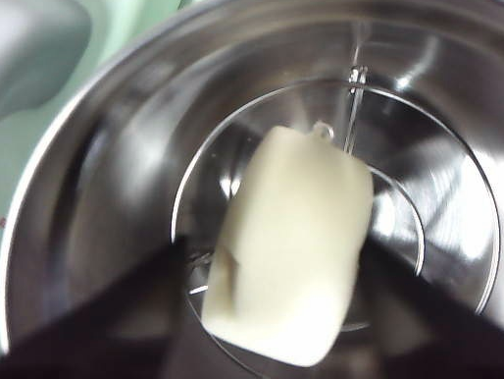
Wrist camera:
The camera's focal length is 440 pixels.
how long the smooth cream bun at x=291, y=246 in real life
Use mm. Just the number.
59
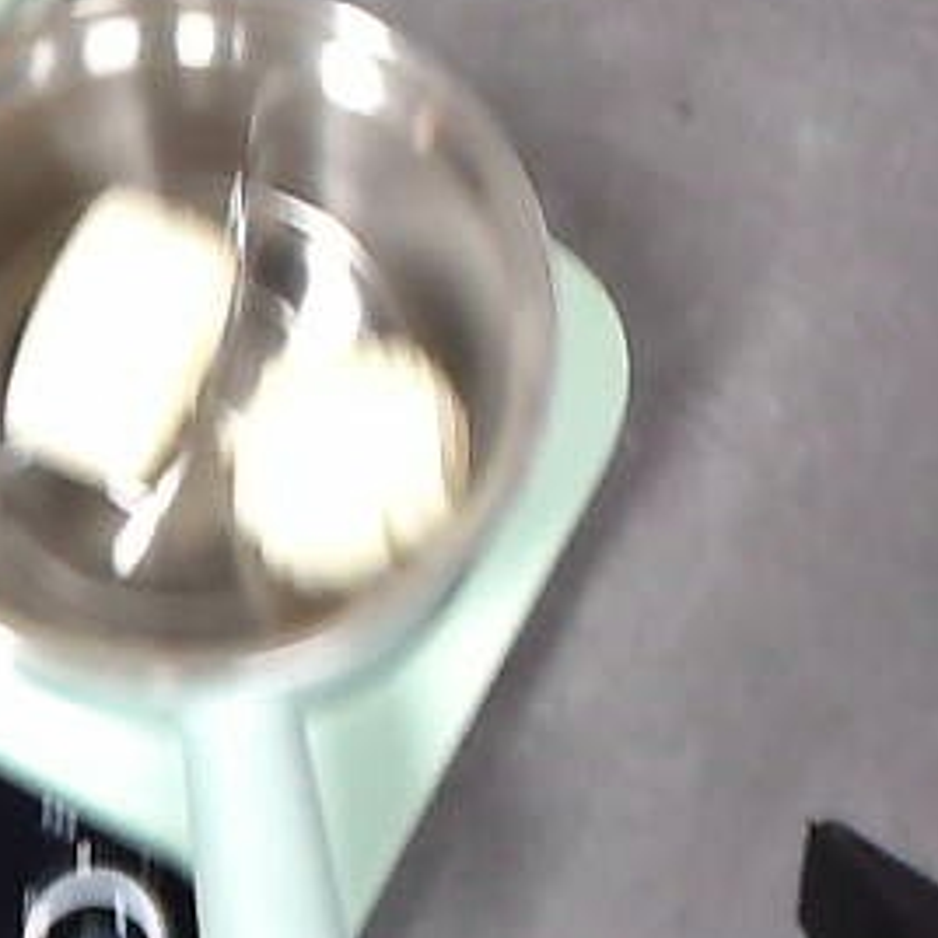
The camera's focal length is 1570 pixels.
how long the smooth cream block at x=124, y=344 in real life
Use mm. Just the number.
62
